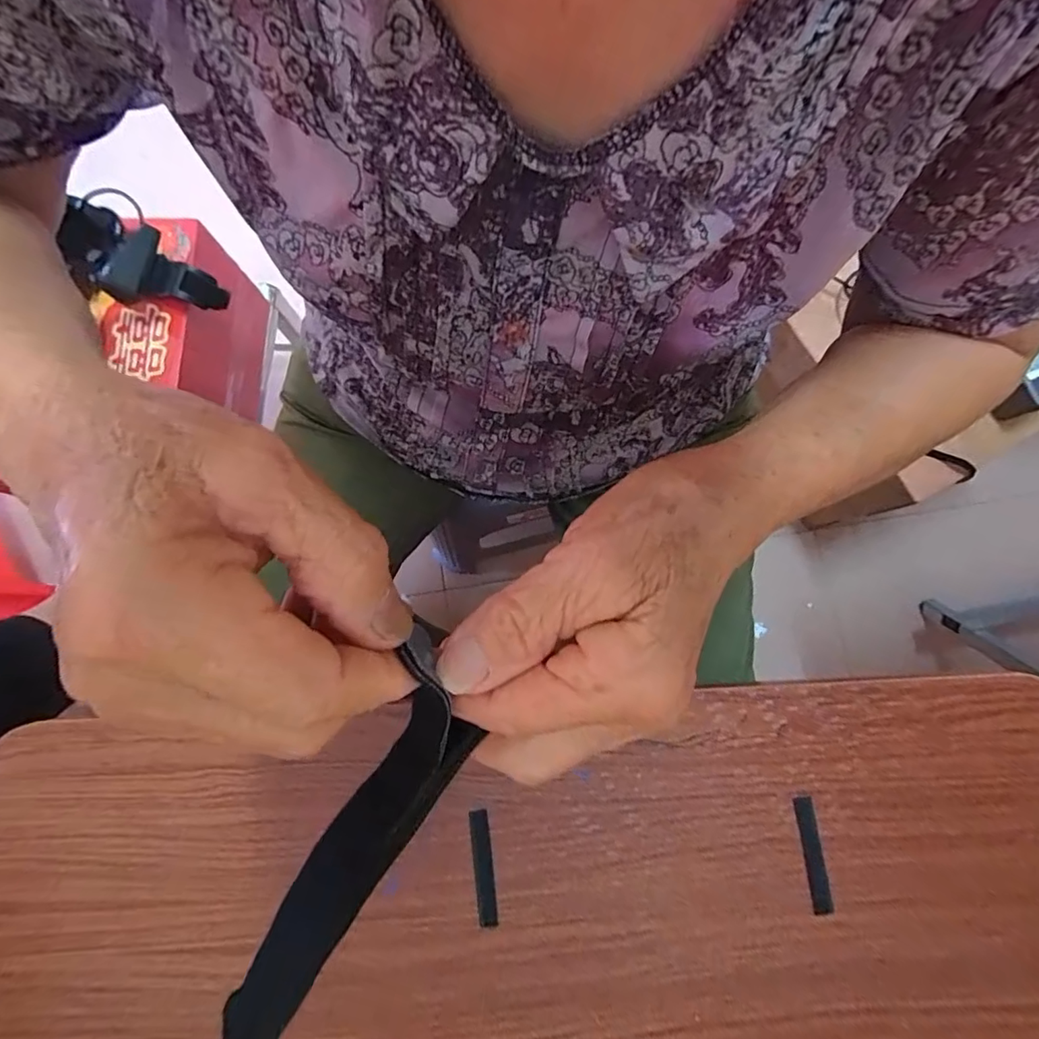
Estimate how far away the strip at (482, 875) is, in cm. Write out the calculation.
Opposite edges: (477, 809), (489, 928)
Physical size ≈ 6.2 cm
Size in pixels = √((489 − 477)² + (928 − 809)²) = 120 px
Focal length ≈ 510 px
Distance from the camera = focal length × physical size ÷ size in pixels = 510 × 6.2 ÷ 120 = 26.4 cm
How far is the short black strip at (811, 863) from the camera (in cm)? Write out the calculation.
Opposite edges: (802, 795), (824, 915)
Physical size ≈ 6.3 cm
Size in pixels = √((824 − 802)² + (915 − 795)²) = 122 px
Distance from the camera = focal length × physical size ÷ size in pixels = 510 × 6.3 ÷ 122 = 26.3 cm
